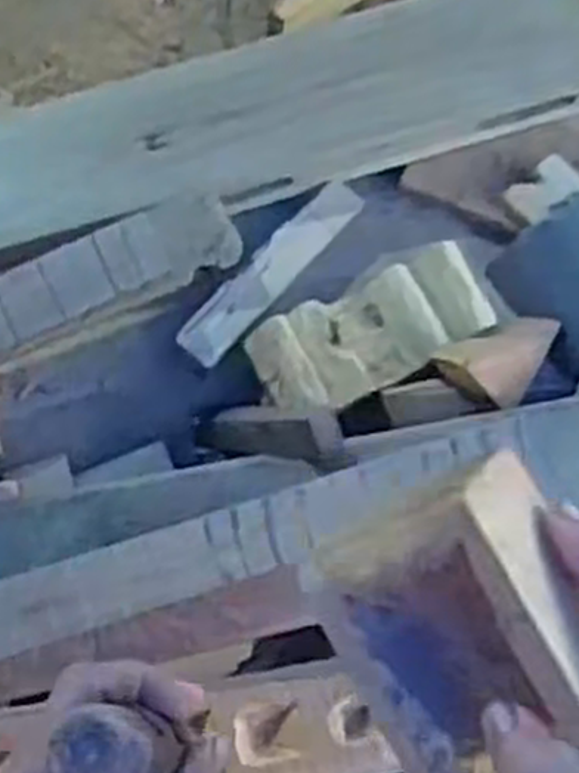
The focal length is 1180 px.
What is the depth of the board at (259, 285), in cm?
77.0
